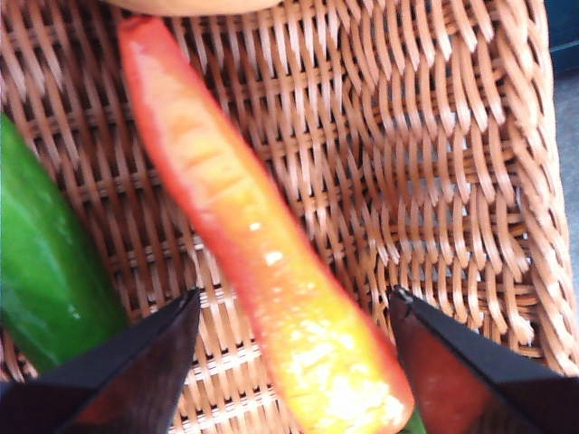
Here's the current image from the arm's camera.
From the hand's current position, the brown wicker basket at pixel (396, 117) is to the right.
From the hand's current position, the small green pepper at pixel (61, 307) is to the left.
Measured from the camera, the carrot at pixel (335, 370) is 0.116m away.
